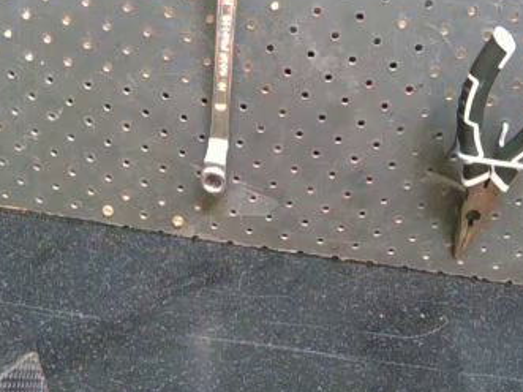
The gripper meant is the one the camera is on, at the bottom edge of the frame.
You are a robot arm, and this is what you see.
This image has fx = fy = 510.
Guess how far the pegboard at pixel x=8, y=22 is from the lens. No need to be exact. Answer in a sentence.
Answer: I'd say 32 cm.
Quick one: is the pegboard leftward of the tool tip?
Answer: Yep.
